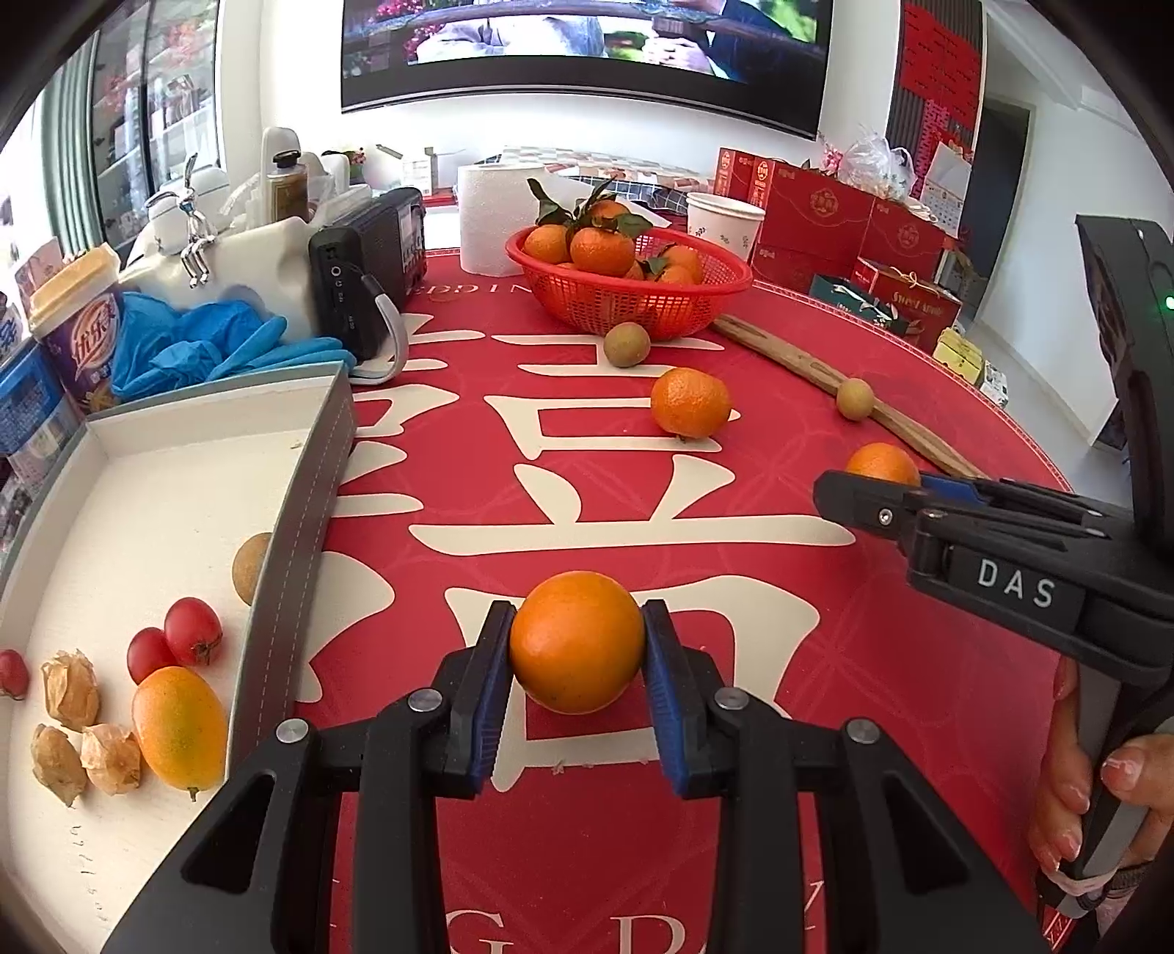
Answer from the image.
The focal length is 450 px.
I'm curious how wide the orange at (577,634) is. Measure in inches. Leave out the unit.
1.2
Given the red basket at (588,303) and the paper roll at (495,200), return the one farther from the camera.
paper roll
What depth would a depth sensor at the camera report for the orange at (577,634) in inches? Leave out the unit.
3.7
